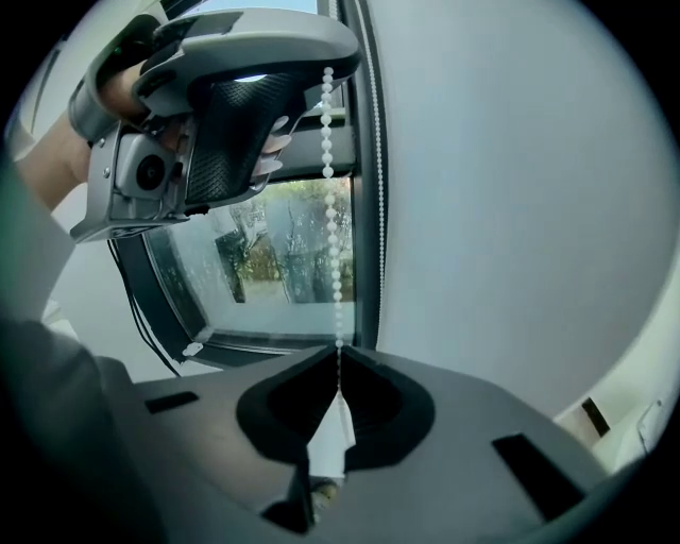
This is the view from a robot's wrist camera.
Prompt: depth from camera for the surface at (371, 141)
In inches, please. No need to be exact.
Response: It's 7 inches away.

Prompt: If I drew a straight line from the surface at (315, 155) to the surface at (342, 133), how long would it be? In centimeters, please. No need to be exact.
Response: roughly 6 centimeters

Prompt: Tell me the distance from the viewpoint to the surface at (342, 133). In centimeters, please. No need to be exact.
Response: Depth: 20 centimeters.

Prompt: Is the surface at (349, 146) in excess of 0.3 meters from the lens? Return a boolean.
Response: false

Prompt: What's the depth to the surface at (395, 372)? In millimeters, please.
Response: It's about 65 millimeters away.

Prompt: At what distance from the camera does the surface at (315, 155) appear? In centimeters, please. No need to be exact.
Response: 22 centimeters or so.

